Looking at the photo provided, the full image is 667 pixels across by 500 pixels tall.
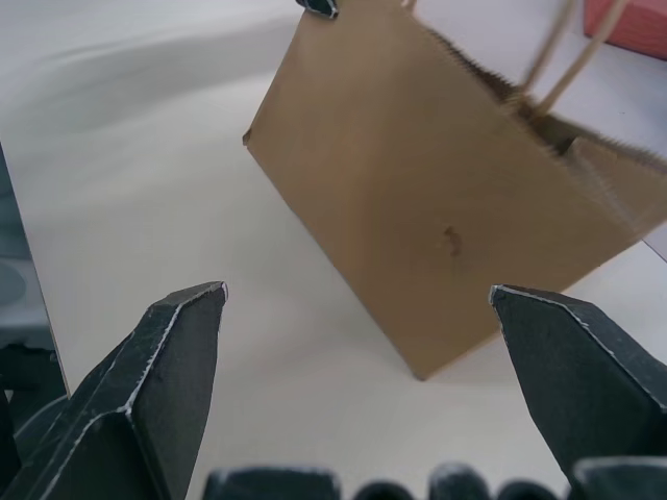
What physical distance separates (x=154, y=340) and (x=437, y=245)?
0.163 meters

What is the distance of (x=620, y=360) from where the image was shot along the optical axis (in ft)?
0.205

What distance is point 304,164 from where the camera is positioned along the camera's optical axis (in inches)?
10.45

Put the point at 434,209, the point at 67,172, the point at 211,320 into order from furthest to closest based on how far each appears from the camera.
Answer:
the point at 67,172, the point at 434,209, the point at 211,320

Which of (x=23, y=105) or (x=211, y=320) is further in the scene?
(x=23, y=105)

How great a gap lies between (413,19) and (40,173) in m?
0.260

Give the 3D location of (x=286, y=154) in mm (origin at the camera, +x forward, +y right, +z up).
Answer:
(277, -29, 65)

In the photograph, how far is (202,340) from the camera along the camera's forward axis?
8.5cm

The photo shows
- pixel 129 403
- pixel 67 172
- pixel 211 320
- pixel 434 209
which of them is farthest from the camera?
pixel 67 172

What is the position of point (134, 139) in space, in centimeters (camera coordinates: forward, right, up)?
(30.4, -14.4, 8.4)

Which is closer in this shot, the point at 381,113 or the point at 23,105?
the point at 381,113

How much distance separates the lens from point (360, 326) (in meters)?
0.248

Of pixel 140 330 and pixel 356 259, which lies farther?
pixel 356 259

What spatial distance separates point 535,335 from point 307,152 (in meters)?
0.201

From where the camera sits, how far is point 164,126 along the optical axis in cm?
31.3

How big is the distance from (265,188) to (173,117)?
3.94 inches

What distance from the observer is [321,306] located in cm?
25.2

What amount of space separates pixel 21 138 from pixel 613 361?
36.6 cm

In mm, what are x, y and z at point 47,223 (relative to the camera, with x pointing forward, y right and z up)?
(262, -181, 18)

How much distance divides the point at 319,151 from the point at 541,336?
0.193 m

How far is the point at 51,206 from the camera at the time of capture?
0.269 meters

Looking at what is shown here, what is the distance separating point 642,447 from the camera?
0.194ft

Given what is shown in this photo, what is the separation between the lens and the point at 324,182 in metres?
0.257
